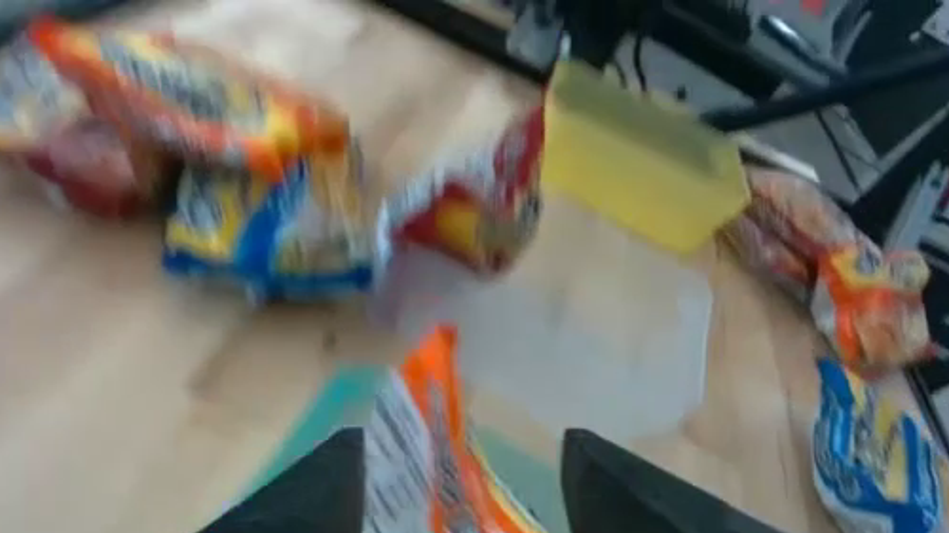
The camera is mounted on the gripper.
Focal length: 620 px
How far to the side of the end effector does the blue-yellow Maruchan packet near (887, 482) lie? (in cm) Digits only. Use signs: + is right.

27.0

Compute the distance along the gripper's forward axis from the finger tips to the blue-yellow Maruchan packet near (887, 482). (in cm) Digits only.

21.3

